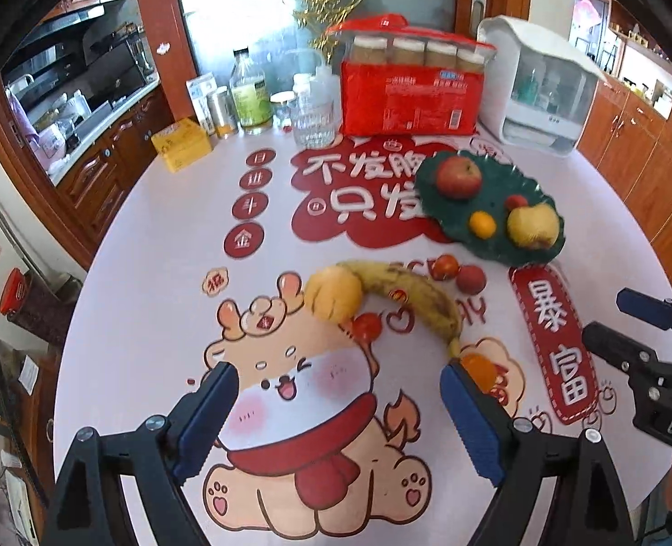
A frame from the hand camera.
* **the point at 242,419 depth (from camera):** 22.0 centimetres.
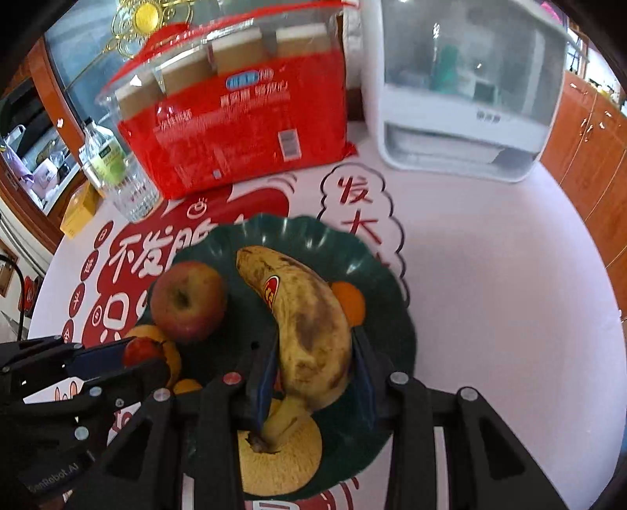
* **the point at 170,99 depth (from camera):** 17.3 centimetres.
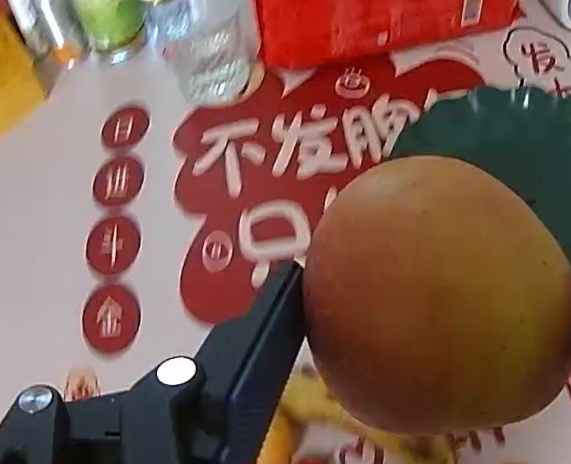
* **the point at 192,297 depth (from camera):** 40.0 centimetres.
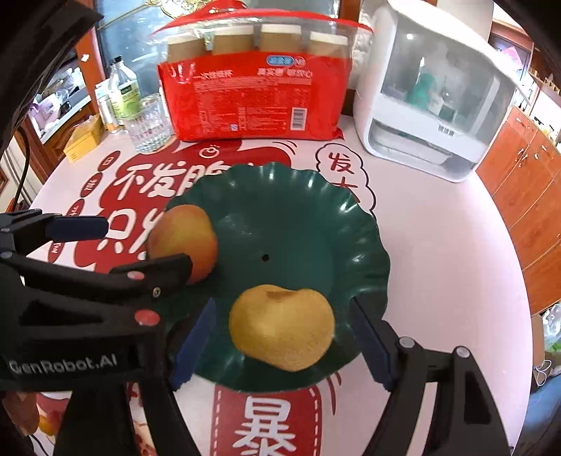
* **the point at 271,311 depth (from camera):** 12.2 centimetres.
